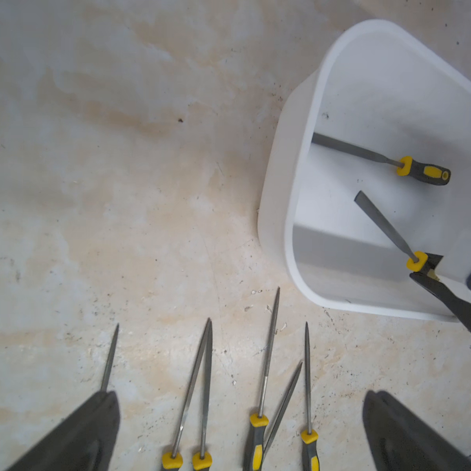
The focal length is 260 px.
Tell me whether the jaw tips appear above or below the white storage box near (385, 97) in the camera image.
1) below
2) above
1) below
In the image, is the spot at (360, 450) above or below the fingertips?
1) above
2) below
2) below
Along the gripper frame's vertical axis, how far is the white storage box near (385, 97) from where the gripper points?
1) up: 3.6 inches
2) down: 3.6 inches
1) up: 3.6 inches
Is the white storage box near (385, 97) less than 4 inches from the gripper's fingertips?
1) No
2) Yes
1) No
